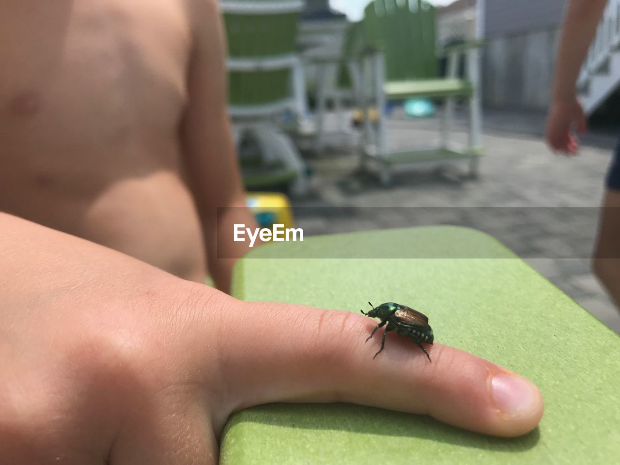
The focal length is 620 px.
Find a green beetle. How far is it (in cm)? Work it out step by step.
Location: (401, 323)
Edges: (360, 310), (432, 336)
Apparent size = sqrt((432 - 360)^2 + (336 - 310)^2) = 77 px
Actual size ≈ 1.2 cm
Distance from the camera = focal length * actual size / apparent size = 620 * 1.2 / 77 = 9.7 cm
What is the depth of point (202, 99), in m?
0.143
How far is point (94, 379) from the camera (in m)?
0.090
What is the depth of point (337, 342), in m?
0.096
